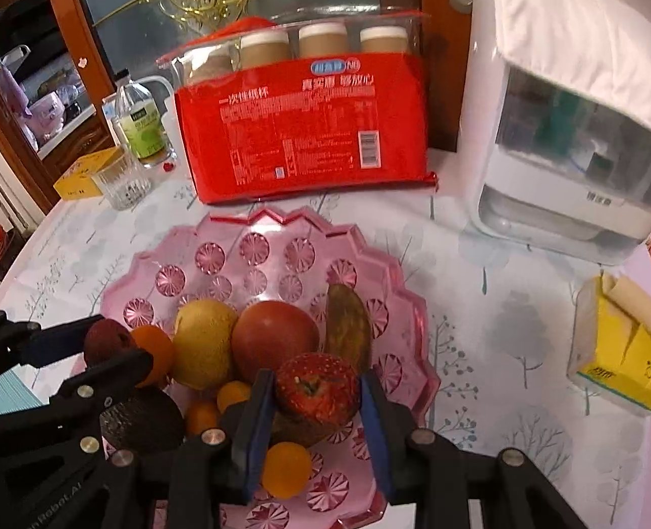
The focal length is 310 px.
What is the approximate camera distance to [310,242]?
252mm

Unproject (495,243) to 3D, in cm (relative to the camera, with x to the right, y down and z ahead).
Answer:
(18.5, -2.7, 30.1)

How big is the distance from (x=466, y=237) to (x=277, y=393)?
277 mm

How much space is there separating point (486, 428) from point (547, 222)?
21.5cm

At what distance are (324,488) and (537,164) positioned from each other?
29.2 cm

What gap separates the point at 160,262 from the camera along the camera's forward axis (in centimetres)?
25.2

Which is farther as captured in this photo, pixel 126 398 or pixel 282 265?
pixel 282 265

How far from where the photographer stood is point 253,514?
5.46 inches

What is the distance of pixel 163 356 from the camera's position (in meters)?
0.167

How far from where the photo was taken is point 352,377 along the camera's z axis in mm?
109

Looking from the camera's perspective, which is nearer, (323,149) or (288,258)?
(288,258)

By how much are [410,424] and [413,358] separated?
0.099 metres

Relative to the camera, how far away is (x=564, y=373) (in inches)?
8.07

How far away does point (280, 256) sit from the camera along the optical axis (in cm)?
26.4

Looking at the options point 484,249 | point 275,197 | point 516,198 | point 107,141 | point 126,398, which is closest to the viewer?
point 126,398

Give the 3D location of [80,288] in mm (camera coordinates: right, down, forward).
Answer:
(-333, 23, 323)

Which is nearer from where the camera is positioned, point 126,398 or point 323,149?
point 126,398

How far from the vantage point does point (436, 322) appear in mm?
253

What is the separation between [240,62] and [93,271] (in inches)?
12.95

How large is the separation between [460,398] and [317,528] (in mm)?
149

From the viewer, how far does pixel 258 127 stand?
302 mm

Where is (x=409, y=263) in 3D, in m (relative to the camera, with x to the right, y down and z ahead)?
(0.082, -0.002, 0.294)

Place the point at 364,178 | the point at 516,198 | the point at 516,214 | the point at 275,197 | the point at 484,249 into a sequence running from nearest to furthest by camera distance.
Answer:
1. the point at 516,198
2. the point at 516,214
3. the point at 484,249
4. the point at 364,178
5. the point at 275,197
